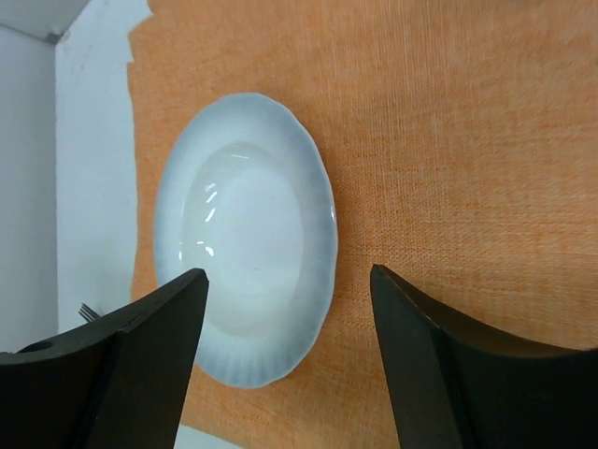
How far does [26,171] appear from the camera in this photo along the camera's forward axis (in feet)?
1.935

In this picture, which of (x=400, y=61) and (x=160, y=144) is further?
(x=160, y=144)

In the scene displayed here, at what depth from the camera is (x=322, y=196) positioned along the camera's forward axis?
18.2 cm

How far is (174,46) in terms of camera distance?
330 millimetres

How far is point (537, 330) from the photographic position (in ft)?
0.497

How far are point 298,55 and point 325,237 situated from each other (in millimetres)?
121

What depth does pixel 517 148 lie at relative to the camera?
158 millimetres

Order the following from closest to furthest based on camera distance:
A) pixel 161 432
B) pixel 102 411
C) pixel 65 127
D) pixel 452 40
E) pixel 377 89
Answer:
pixel 102 411, pixel 161 432, pixel 452 40, pixel 377 89, pixel 65 127

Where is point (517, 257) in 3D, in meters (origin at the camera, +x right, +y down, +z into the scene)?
(0.093, 0.013, 0.158)

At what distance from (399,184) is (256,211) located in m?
0.101

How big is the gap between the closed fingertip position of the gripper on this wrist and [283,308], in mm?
79

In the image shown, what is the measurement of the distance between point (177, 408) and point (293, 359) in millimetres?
87

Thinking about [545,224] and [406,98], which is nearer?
[545,224]

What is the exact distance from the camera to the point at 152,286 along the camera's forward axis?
13.33 inches

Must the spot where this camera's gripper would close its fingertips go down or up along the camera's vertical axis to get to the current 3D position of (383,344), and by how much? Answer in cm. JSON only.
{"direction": "down", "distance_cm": 2.2}

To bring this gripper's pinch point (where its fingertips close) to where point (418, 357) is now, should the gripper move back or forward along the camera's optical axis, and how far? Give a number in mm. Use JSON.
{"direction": "back", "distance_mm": 60}

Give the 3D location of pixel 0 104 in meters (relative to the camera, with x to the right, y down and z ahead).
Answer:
(-0.488, -0.199, 0.593)

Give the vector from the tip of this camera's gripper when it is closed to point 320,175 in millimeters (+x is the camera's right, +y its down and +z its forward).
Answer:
(15, -45, 33)

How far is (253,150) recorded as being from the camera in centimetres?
23.5

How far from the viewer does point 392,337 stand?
11.5 centimetres

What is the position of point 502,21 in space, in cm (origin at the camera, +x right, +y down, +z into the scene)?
(9.0, -9.2, 16.3)

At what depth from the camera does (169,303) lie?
0.351ft

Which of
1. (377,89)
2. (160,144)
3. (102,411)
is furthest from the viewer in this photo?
(160,144)

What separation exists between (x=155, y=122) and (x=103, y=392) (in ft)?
1.066

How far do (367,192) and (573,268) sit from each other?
0.099m

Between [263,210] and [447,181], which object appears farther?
[263,210]

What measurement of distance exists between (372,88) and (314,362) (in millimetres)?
162
